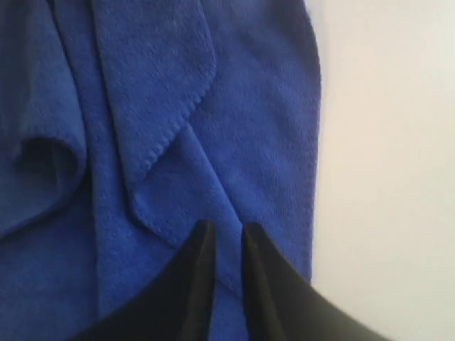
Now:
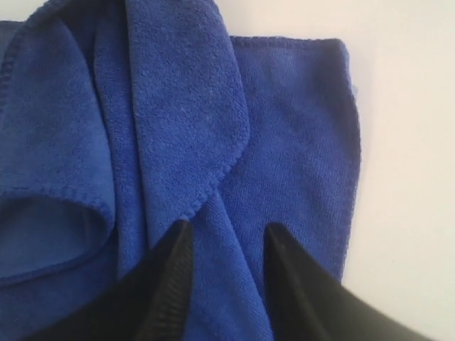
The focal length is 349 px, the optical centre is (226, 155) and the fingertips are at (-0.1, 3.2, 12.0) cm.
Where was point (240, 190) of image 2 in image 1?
[212, 123]
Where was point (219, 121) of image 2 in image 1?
[185, 54]
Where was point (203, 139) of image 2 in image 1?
[171, 72]
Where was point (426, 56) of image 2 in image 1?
out of view
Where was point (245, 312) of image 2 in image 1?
[226, 234]
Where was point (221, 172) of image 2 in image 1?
[192, 103]
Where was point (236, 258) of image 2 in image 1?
[213, 185]
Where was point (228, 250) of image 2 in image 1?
[205, 178]
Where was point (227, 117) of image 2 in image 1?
[193, 48]
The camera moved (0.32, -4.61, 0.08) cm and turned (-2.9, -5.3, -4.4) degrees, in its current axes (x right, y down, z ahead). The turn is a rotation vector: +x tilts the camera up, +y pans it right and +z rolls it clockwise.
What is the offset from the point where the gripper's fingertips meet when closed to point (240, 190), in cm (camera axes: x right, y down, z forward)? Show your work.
Same point in image 1: (212, 123)
Lens distortion: small
Corrected for the turn = (212, 123) rotated by (2.9, 5.3, 4.4) degrees = (247, 105)
Shift in y = 105 - 190 = -85 px
Pixels from centre = 105 - 155 = -50 px
Depth = (focal length · move down - pixels from centre · move ahead) / shift = (349 · (-4.61) - (-50) · 0.08) / (-85) = (-1608.89 - (-4)) / (-85) = -1604.89 / (-85) = 18.9 cm
Right of the camera = (x - centre x) · depth / focal length = (240 - 226) · 18.9 / 349 = 0.8 cm
Down from the camera = (y - centre y) · depth / focal length = (190 - 155) · 18.9 / 349 = 1.9 cm
Offset = (right, down, depth) - fingertips = (0.8, 1.9, 18.9) - (-0.1, 3.2, 12.0) = (0.9, -1.3, 6.9) cm
Is that point where the fingertips would close? no
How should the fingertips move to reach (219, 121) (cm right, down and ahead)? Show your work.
Same point in image 1: (185, 54)
Lens distortion: small
Corrected for the turn = (185, 54) rotated by (2.9, 5.3, 4.4) degrees = (226, 34)
Shift in y = 34 - 121 = -87 px
Pixels from centre = 34 - 155 = -121 px
Depth = (focal length · move down - pixels from centre · move ahead) / shift = (349 · (-4.61) - (-121) · 0.08) / (-87) = (-1608.89 - (-9.68)) / (-87) = -1599.21 / (-87) = 18.4 cm
Right of the camera = (x - centre x) · depth / focal length = (219 - 226) · 18.4 / 349 = -0.4 cm
Down from the camera = (y - centre y) · depth / focal length = (121 - 155) · 18.4 / 349 = -1.8 cm
Offset = (right, down, depth) - fingertips = (-0.4, -1.8, 18.4) - (-0.1, 3.2, 12.0) = (-0.3, -5.0, 6.4) cm
Is that point where the fingertips would close? no
